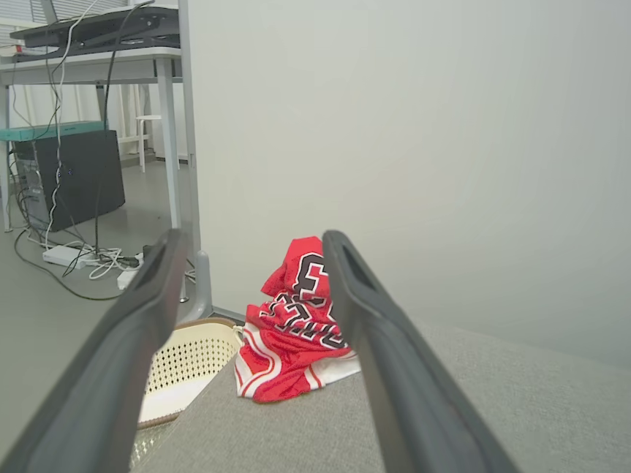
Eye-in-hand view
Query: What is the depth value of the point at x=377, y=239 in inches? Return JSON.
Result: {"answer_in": 30.9}
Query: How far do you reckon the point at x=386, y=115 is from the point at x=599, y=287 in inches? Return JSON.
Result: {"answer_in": 18.7}
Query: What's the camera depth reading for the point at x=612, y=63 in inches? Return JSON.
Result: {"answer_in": 22.2}
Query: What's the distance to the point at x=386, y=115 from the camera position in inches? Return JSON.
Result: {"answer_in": 27.6}
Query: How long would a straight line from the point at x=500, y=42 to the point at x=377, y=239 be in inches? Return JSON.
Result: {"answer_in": 16.2}
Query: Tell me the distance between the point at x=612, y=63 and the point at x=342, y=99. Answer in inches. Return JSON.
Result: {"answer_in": 16.6}
